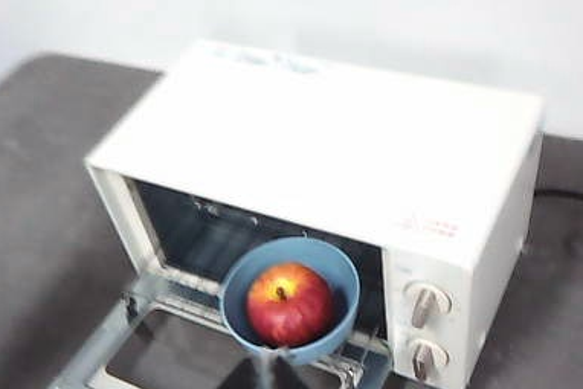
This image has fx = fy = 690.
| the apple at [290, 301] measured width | 72 mm |
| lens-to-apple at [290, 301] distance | 557 mm |
